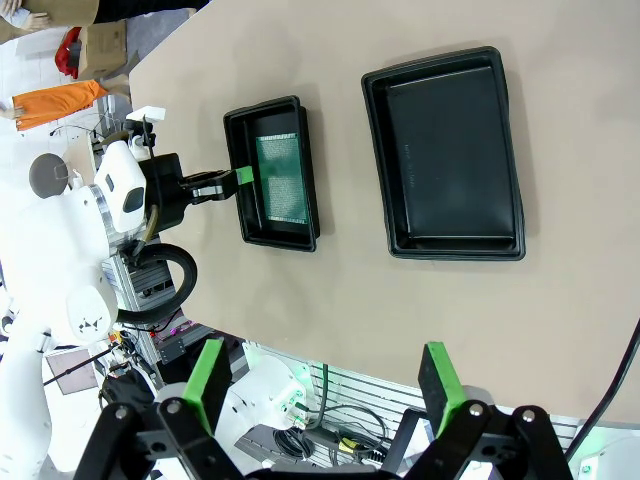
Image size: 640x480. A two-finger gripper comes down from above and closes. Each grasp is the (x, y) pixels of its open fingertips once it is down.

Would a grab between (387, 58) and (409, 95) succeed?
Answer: Yes

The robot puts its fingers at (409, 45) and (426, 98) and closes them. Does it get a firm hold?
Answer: Yes

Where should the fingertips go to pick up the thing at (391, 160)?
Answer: [[502, 159], [524, 158]]

